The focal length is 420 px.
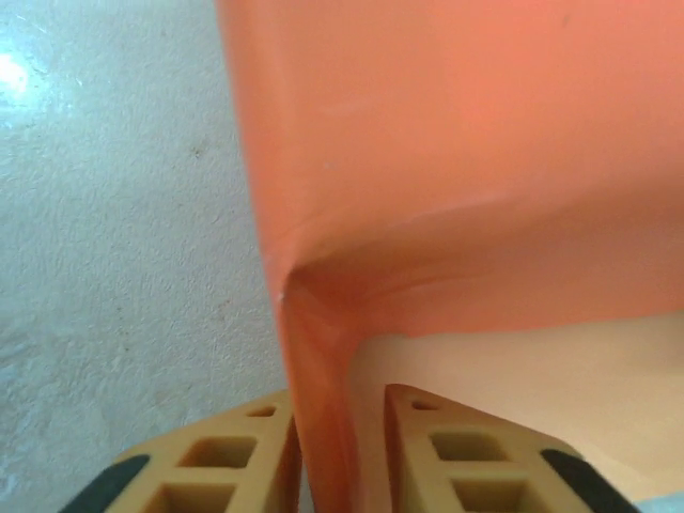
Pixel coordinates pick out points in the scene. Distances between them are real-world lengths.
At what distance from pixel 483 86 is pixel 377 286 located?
7.4cm

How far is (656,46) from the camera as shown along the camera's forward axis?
135 mm

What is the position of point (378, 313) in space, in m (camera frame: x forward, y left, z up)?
(0.113, -0.011, -0.016)

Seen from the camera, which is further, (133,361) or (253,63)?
(253,63)

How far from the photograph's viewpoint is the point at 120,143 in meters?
0.121

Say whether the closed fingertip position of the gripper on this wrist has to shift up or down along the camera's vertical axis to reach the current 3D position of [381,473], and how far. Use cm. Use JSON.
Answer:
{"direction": "down", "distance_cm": 2.1}

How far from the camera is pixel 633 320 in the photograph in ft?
0.380

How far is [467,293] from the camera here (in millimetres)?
113

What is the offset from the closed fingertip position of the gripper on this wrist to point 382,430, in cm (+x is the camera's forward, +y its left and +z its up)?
(1.2, -1.1, -1.1)

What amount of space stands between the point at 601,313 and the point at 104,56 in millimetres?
165

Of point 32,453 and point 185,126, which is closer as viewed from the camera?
point 32,453

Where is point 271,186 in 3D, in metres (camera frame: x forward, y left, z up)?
(0.119, 0.019, 0.019)

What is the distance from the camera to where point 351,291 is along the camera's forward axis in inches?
4.38

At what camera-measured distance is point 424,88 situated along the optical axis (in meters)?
0.130

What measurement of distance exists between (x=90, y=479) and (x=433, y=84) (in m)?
0.145

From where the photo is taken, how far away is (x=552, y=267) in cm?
11.4

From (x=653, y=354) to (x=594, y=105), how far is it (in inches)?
3.01

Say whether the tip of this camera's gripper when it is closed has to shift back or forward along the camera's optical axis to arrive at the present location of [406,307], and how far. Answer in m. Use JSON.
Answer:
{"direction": "forward", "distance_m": 0.019}

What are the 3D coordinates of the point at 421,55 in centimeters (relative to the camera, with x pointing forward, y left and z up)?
(13.3, -2.7, 6.4)

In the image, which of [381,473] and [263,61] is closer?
[381,473]

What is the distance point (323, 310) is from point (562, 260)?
67mm

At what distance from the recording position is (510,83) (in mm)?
132

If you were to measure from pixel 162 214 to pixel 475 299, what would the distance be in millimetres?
90

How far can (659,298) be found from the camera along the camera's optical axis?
0.116 metres

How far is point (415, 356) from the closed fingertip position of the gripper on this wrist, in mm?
27
